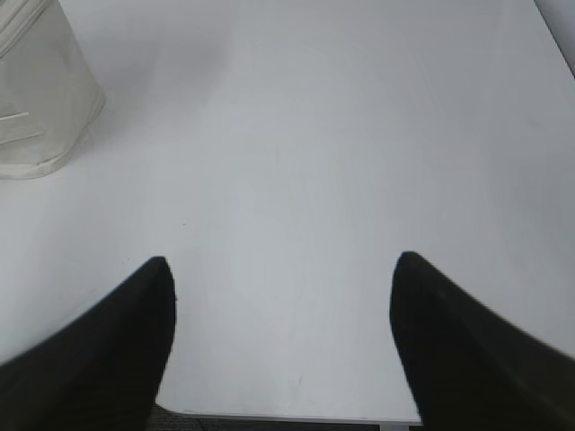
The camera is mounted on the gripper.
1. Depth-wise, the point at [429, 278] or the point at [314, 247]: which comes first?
point at [429, 278]
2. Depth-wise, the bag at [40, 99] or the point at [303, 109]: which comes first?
bag at [40, 99]
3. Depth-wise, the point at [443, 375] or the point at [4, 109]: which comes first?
point at [443, 375]
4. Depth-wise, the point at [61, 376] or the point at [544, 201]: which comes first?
point at [61, 376]
